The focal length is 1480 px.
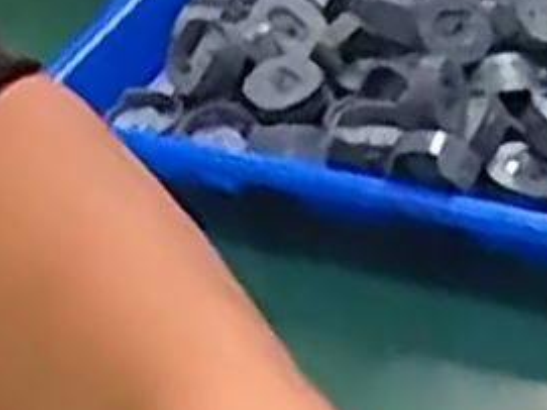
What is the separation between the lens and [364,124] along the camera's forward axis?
0.47m

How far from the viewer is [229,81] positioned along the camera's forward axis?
0.52m

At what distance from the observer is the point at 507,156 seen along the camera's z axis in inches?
18.70

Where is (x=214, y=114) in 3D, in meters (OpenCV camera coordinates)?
(-0.020, -0.031, 0.516)

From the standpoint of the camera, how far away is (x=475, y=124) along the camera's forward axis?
1.524 ft

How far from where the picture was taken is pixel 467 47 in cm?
49.1

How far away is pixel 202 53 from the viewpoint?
1.712ft

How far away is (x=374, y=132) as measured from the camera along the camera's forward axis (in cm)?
46.5

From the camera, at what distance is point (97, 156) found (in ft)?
1.12

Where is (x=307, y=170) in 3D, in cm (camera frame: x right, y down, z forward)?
(1.1, -1.1, 46.0)

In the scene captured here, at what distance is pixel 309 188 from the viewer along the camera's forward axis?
0.46 metres

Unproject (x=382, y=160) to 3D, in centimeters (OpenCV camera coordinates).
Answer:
(3.4, -1.4, 45.8)
